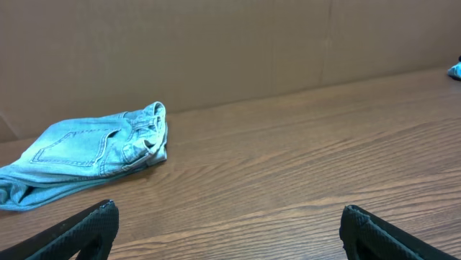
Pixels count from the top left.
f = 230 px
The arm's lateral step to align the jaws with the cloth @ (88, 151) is 26.4 cm to the left.
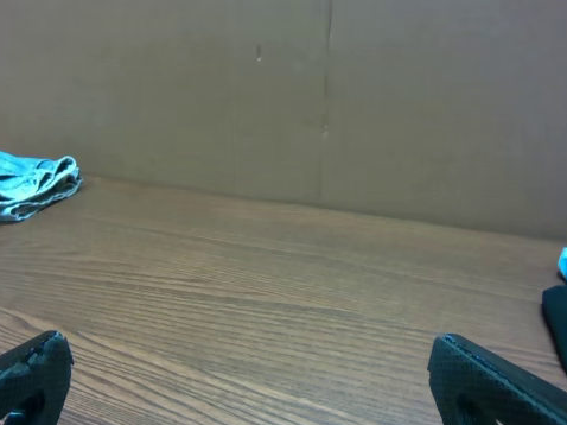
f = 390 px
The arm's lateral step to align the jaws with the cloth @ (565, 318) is 30.4 cm to the right.
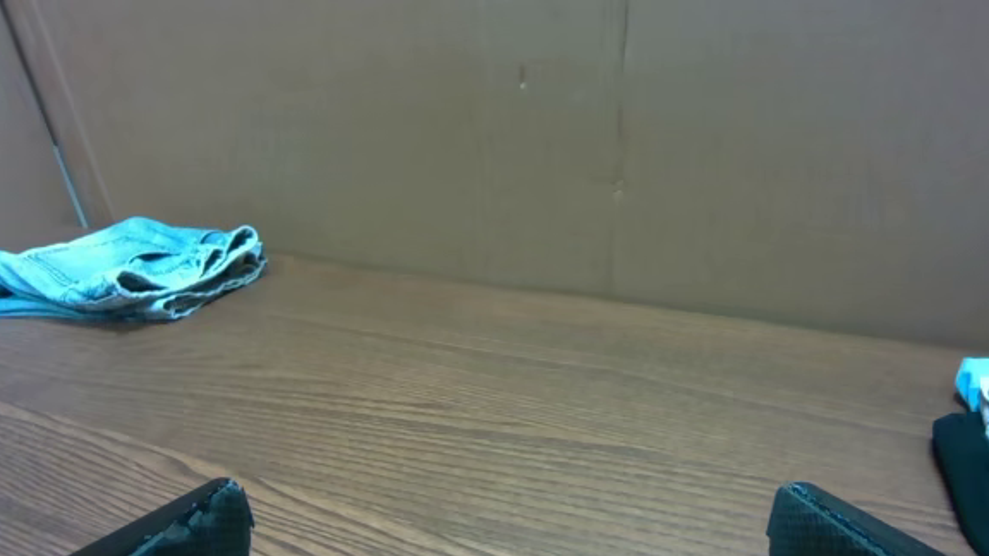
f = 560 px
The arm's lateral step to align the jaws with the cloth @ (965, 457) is 30.6 cm to the right.
